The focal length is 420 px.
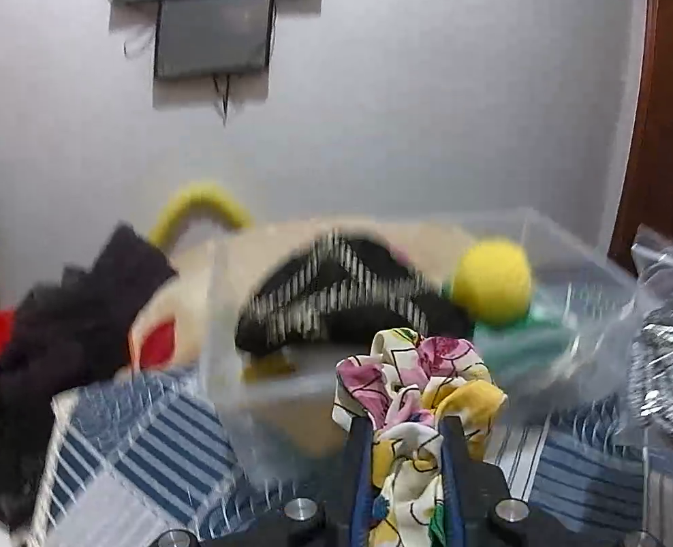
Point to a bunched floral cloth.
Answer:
(415, 402)

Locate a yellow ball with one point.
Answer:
(490,280)

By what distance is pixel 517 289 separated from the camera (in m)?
0.214

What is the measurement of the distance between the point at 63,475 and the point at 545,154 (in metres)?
2.083

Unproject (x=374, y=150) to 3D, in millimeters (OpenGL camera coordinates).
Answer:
(137, 481, -1579)

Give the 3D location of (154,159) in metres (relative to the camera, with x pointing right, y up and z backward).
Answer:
(-0.658, 0.414, -1.363)

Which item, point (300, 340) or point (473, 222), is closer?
point (300, 340)

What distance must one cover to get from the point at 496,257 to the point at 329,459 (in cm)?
14.2

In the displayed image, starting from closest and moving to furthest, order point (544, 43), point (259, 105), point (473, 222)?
point (473, 222), point (259, 105), point (544, 43)

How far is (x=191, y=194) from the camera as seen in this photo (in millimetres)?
1437

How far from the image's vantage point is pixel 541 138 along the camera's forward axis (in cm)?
173.8

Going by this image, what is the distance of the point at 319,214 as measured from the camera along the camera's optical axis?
1.627 m

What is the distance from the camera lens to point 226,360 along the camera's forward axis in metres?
0.208

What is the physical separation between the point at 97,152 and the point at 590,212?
236.1 cm

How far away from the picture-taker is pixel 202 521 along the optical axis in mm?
179

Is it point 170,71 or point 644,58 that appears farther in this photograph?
point 644,58

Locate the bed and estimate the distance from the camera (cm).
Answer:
(149, 449), 21.7 cm

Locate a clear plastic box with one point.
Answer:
(289,383)

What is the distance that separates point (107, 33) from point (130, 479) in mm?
1506

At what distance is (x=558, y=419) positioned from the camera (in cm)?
21.6

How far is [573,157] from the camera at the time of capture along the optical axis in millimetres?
1826
